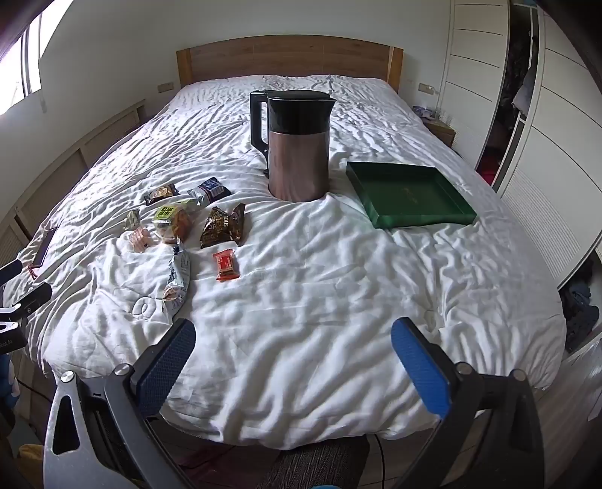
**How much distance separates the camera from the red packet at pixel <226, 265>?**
14.3 inches

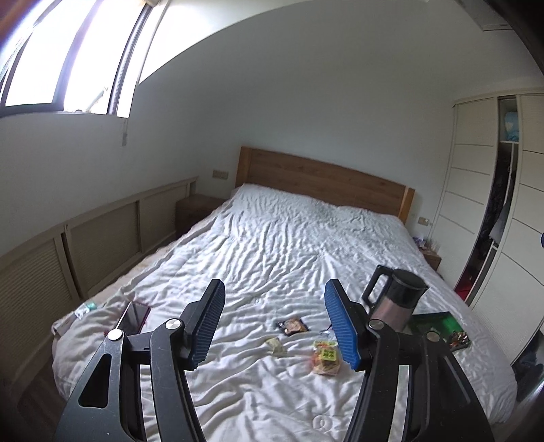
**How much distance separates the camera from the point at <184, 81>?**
50.6 inches

